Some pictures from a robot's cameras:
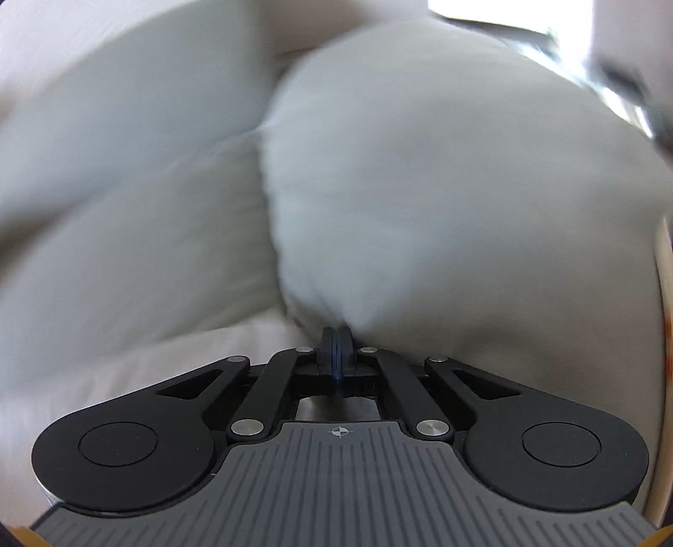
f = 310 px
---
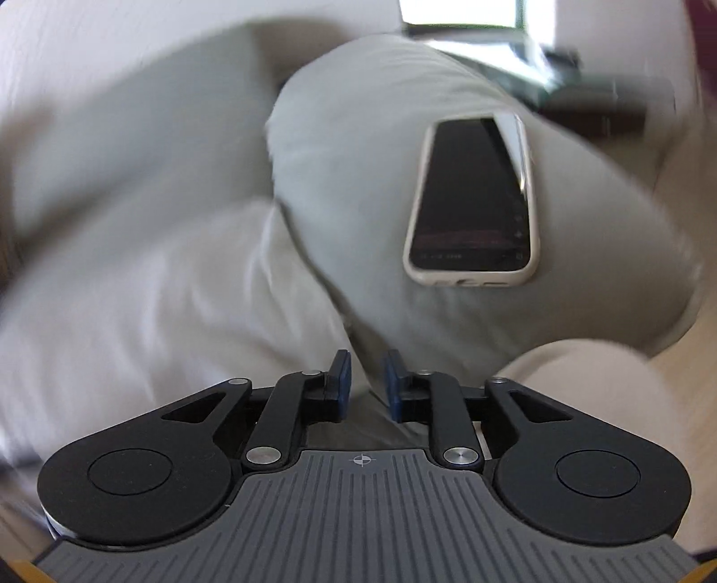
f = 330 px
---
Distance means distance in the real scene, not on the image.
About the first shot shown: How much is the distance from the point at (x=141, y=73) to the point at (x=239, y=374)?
about 47.1 centimetres
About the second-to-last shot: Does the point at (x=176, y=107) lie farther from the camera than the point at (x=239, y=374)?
yes
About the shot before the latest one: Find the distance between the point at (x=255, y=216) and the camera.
about 25.0 centimetres
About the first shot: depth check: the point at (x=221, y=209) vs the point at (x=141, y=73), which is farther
the point at (x=141, y=73)
